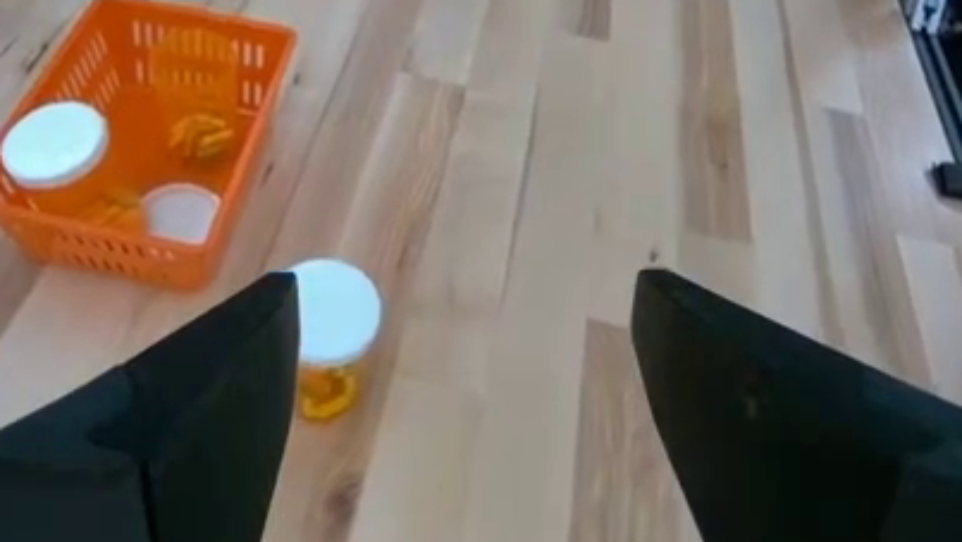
From the image, the width of the basket at 103,65 is estimated at 0.12 m.
The width across the white cap at 56,139 works out to 0.04 m.
The white cap at 56,139 and the basket at 103,65 sit about 0.10 m from each other.
Looking at the basket at 103,65 and the white cap at 56,139, the one further back is the basket.
